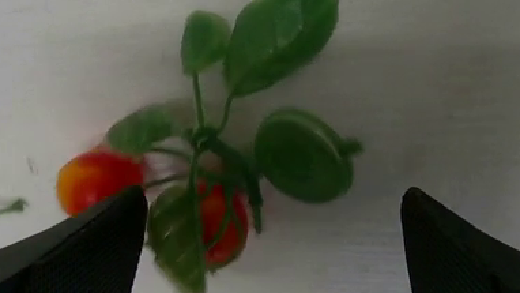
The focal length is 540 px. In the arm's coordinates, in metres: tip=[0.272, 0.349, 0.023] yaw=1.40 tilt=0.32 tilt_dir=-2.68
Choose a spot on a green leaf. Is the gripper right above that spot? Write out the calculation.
Green leaf: pixel (285, 27)
Where the gripper would land: (277, 186)
Offset right in the image ≈ 0.003 m
Offset up in the image ≈ 0.050 m
Image right, in the arm's axes = (cos(yaw), sin(yaw)) = (cos(1.40), sin(1.40)) = (0.170, 0.985)
Image up, in the arm's axes = (-sin(yaw), cos(yaw)) = (-0.985, 0.170)
Move = offset right × image right + offset up × image up = 0.003 × (0.170, 0.985) + 0.050 × (-0.985, 0.170) = (-0.049, 0.011) m
Goal = tip + move = (0.272, 0.349) + (-0.049, 0.011) = (0.223, 0.360) m
Distance to move = √((-0.049)² + 0.011²) = 0.050 m
Lined up (within 0.02 m)? 0.050 ≥ 0.02, so no
